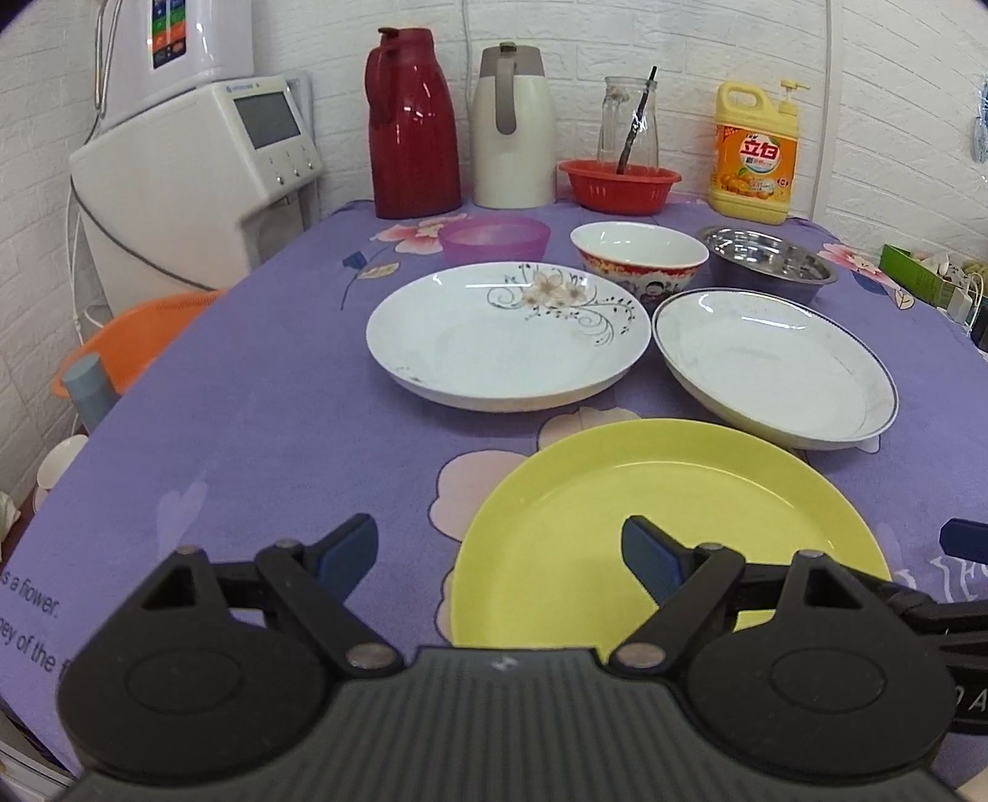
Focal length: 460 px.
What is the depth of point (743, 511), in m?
0.192
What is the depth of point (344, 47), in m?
0.573
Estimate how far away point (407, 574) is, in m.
0.176
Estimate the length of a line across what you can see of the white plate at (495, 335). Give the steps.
Physical size: about 17.0 cm
Edges: (366, 337), (649, 337)
Apparent size = 649 - 366 = 283 px
